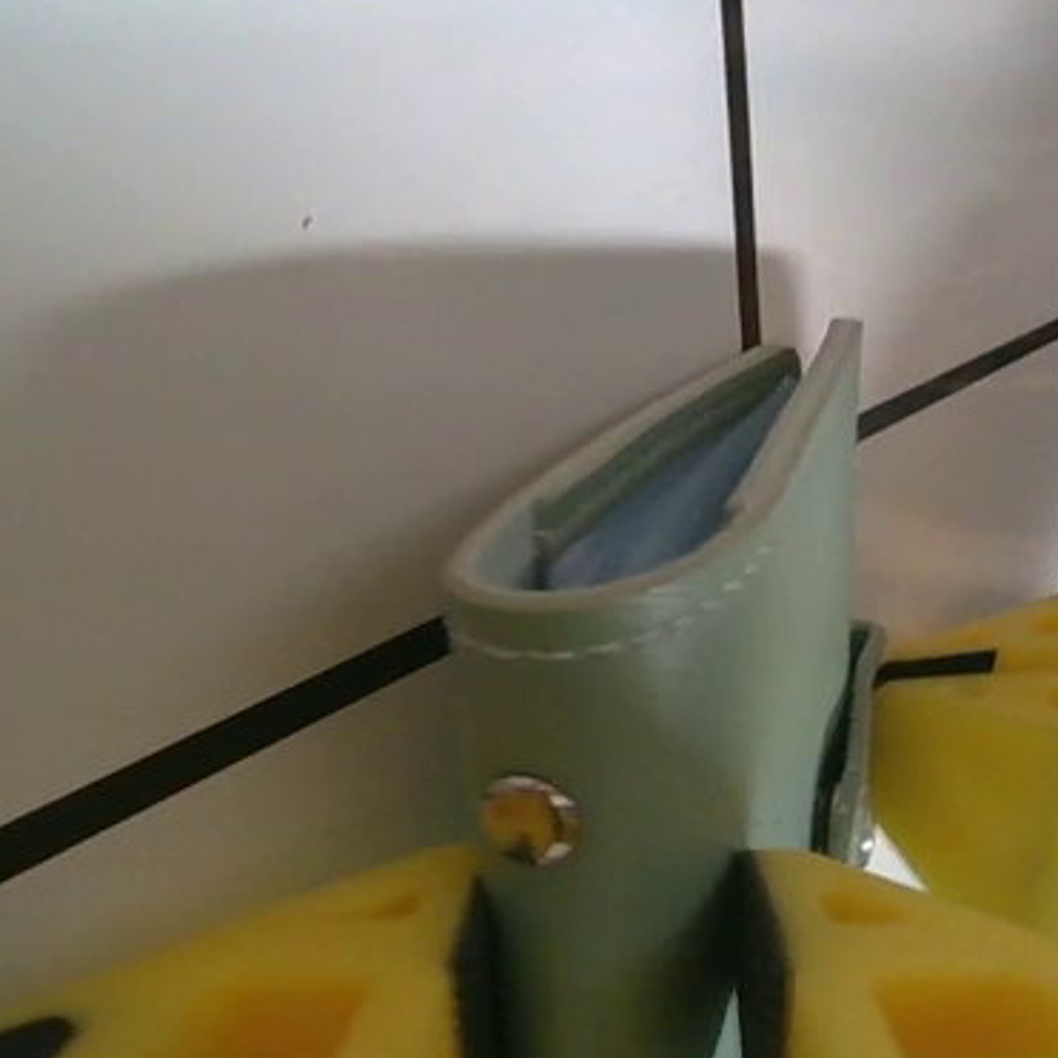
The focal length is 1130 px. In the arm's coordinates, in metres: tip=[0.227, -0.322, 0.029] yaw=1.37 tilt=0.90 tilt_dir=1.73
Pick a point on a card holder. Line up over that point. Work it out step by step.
Card holder: at (657, 682)
Spot straight below the gripper: (624, 899)
Error right in the image ≈ -0.010 m (measured in the arm's xy plane; from this camera angle, the point appears right of the landing spot)
Error up in the image ≈ 0.024 m
Image right, in the arm's axes = (cos(yaw), sin(yaw)) = (cos(1.37), sin(1.37)) = (0.199, 0.980)
Image up, in the arm's axes = (-sin(yaw), cos(yaw)) = (-0.980, 0.199)
Move = error right * image right + error up * image up = -0.010 * (0.199, 0.980) + 0.024 * (-0.980, 0.199) = (-0.026, -0.005) m
New position = tip + move = (0.227, -0.322) + (-0.026, -0.005) = (0.201, -0.327) m
Distance to move = sqrt((-0.026)^2 + (-0.005)^2) = 0.026 m
Lined up already (within 0.02 m)? 0.026 >= 0.02, so no
